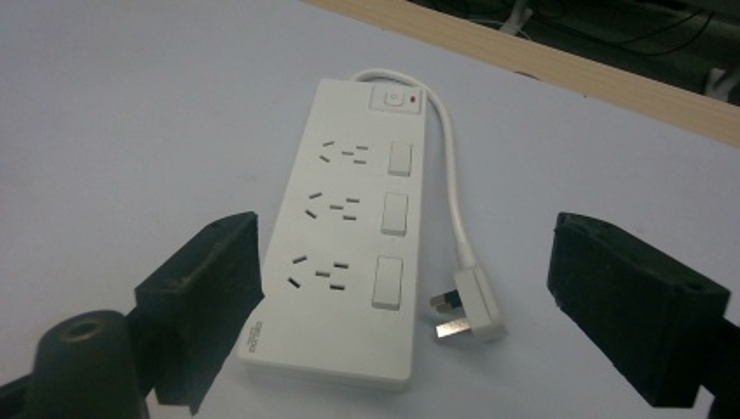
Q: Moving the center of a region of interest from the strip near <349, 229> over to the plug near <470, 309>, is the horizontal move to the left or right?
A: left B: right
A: B
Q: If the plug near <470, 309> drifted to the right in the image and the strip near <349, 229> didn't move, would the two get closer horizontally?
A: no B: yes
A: A
